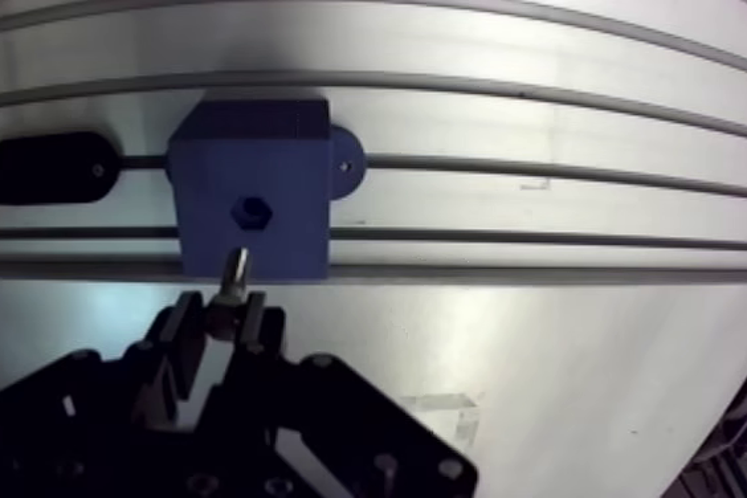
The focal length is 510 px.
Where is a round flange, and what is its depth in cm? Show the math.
Pixel: (346, 159)
Opposite edges: (348, 130), (349, 193)
Size in pixels = √((349 − 348)² + (193 − 130)²) = 63 px
Real size ≈ 3.8 cm
Depth = focal length × real size / size in pixels = 510 × 3.8 / 63 = 30.8 cm
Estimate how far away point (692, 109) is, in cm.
26.6
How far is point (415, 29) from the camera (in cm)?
25.4
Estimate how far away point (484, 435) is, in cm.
42.2
